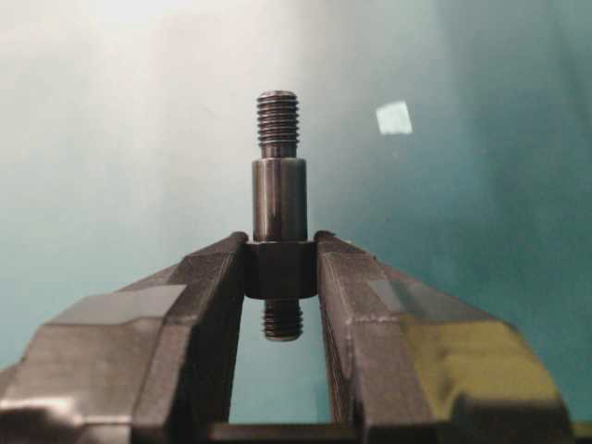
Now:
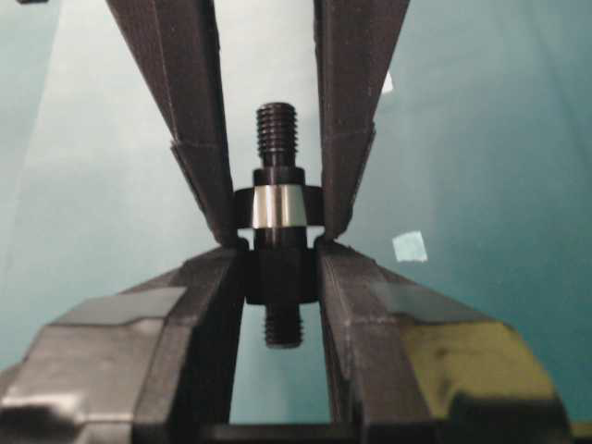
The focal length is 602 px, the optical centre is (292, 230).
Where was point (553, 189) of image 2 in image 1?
[545, 56]
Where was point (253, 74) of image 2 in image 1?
out of view
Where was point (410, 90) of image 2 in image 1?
out of view
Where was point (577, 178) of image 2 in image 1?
[571, 45]
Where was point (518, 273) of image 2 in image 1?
[505, 143]
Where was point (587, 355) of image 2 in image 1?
[571, 223]
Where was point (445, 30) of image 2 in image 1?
out of view
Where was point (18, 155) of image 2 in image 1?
out of view
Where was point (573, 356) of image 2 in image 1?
[556, 225]
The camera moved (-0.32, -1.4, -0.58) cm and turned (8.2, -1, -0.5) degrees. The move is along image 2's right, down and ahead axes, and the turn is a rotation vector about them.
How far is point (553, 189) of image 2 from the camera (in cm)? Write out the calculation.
Same point in image 1: (545, 56)
Lens distortion: small
Corrected for the turn = (545, 56) rotated by (-8.2, 1, 0.5) degrees = (551, 147)
Disparity in y = 147 - 189 = -42 px
Pixels from centre = 147 - 230 = -83 px
Depth = (focal length * move down - pixels from centre * move ahead) / disparity = (602 * (-1.4) - (-83) * (-0.58)) / (-42) = (-842.8 - 48.14) / (-42) = -890.94 / (-42) = 21.2 cm
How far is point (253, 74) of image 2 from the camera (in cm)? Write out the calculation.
Same point in image 1: out of view, so can't triangulate
Depth by eye ~ 28.1 cm
